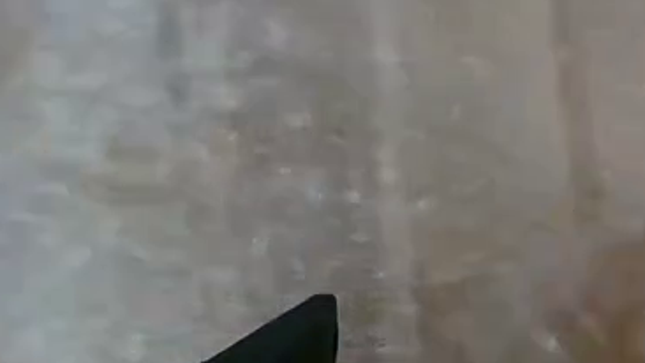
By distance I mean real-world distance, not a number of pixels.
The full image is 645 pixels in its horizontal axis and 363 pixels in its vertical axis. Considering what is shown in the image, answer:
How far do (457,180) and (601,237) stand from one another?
1.52 inches

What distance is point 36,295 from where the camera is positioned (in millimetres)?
152

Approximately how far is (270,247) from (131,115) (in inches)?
1.94

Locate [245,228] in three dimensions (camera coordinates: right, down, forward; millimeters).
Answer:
(-18, 12, 146)

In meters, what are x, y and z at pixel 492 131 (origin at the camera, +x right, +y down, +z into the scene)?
(0.043, -0.013, 0.140)

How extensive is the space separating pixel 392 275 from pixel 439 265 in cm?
1.2

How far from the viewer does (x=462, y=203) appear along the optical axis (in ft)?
0.454

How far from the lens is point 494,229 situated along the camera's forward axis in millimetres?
136

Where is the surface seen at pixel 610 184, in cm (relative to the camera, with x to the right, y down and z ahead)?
(7.2, 0.0, 13.3)

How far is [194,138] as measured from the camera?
0.152 metres

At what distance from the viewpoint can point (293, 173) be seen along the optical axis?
0.147 m

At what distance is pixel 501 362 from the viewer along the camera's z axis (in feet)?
0.428

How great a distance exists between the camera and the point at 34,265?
0.154 meters

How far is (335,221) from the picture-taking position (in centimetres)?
14.3

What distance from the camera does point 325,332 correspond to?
9.3 centimetres

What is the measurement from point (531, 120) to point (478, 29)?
1.08 inches

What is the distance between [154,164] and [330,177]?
4.4 cm

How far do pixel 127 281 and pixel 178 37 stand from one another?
0.063 meters
